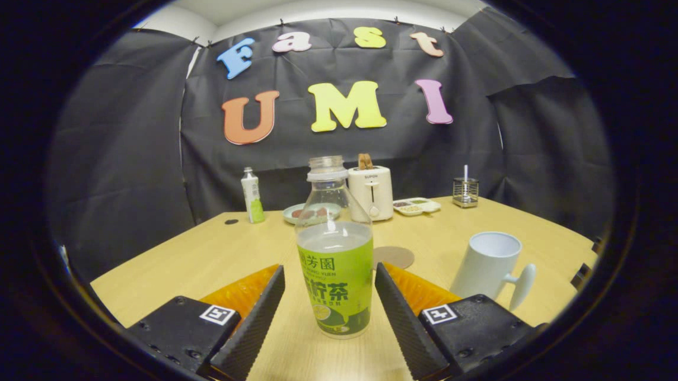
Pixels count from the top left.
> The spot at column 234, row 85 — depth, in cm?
I'd estimate 77.1 centimetres.
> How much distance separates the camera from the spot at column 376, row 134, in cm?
I'd estimate 82.3 centimetres.
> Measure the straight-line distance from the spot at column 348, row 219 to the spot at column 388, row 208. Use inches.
Somewhere around 16.6 inches.
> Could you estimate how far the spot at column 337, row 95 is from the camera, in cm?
It's 81.0 centimetres away.
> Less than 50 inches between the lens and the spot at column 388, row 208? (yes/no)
yes
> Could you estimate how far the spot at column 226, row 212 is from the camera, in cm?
84.4 centimetres from the camera.
